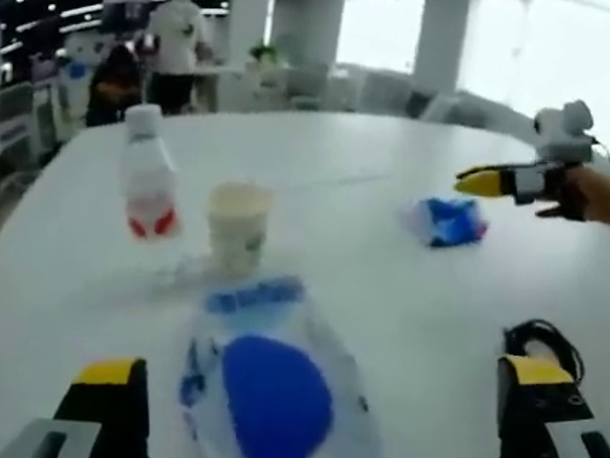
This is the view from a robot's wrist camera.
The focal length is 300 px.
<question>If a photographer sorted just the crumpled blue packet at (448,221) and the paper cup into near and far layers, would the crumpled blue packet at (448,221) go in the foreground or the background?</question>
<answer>The background</answer>
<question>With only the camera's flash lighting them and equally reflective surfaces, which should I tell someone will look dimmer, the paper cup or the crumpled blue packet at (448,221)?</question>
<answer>The crumpled blue packet</answer>
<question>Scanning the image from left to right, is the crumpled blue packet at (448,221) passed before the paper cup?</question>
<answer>No</answer>
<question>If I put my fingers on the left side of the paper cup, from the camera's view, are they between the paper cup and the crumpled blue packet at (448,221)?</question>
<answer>No</answer>
